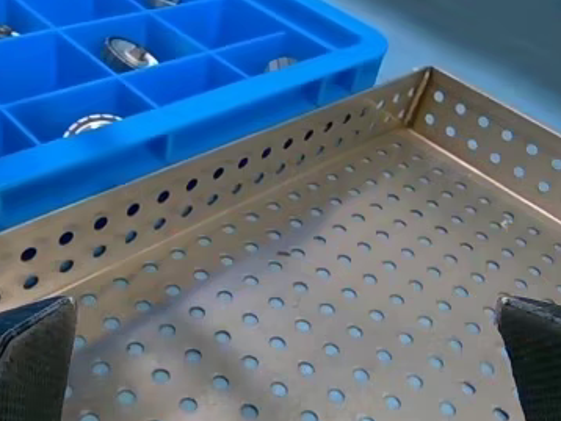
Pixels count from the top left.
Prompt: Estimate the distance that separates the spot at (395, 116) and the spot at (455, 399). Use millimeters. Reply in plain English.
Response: The estimated distance from the spot at (455, 399) to the spot at (395, 116) is 181 millimeters.

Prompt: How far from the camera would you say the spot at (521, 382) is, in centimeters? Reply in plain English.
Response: The spot at (521, 382) has a depth from the camera of 10 centimeters.

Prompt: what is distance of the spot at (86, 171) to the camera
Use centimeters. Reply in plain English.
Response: From where the picture was taken, the spot at (86, 171) is about 21 centimeters away.

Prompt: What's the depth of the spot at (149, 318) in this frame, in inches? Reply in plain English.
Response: The distance from the camera to the spot at (149, 318) is 9 inches.

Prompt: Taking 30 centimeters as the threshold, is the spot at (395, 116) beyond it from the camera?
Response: yes

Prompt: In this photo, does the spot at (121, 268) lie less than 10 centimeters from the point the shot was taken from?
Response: no

